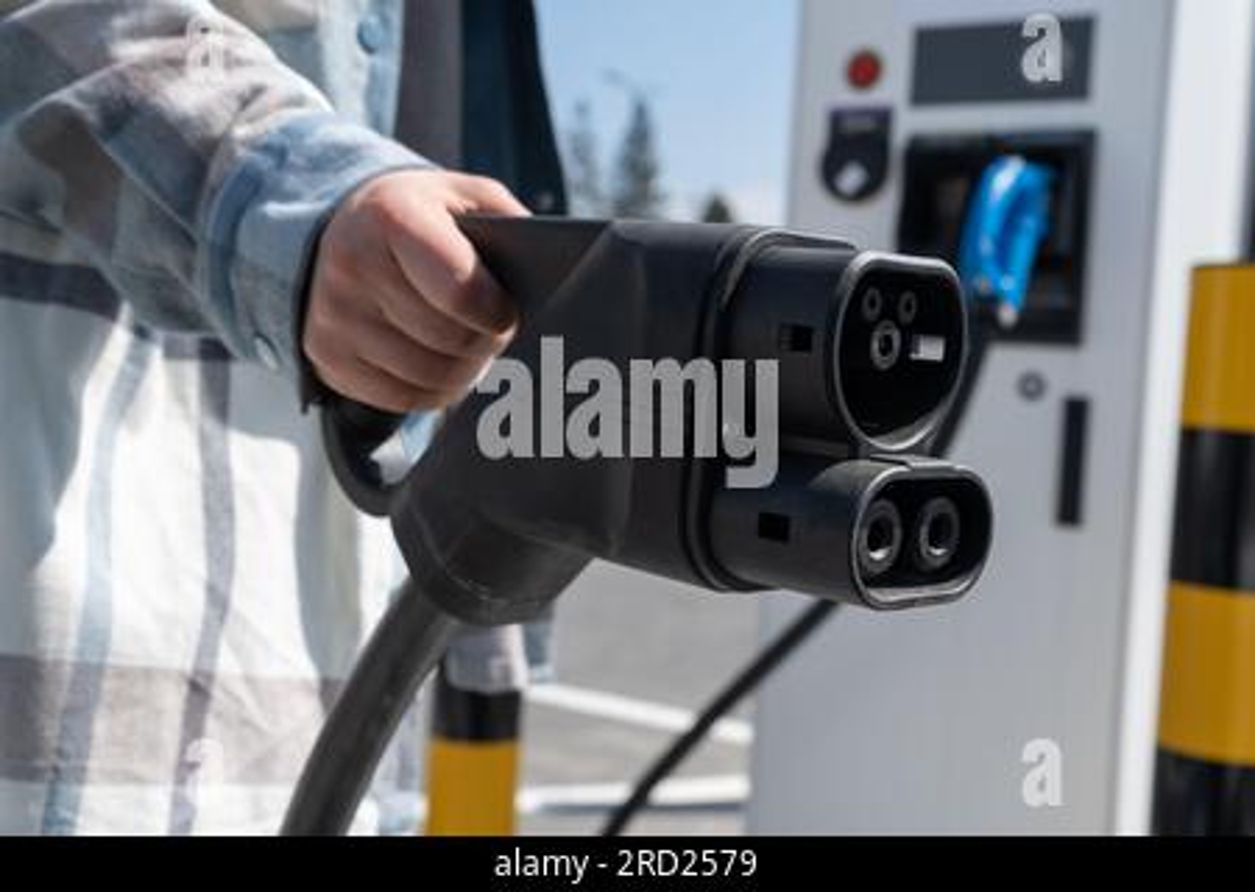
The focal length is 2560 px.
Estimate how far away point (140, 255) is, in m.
0.945
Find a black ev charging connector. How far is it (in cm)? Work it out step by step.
Location: (665, 497)
Endpoints: (308, 765), (966, 324)
Size in the image = sqrt((966 - 308)^2 + (765 - 324)^2) = 792 px
Actual size: about 24.8 cm
Distance = focal length * actual size / size in the image = 2560 * 24.8 / 792 = 80.2 cm
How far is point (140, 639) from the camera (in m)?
1.043
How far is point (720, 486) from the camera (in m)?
0.800
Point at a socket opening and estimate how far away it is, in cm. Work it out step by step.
Location: (899, 349)
Endpoints: (893, 450), (904, 257)
Size in the image = sqrt((904 - 893)^2 + (450 - 257)^2) = 193 px
Actual size: about 6.0 cm
Distance = focal length * actual size / size in the image = 2560 * 6.0 / 193 = 79.6 cm
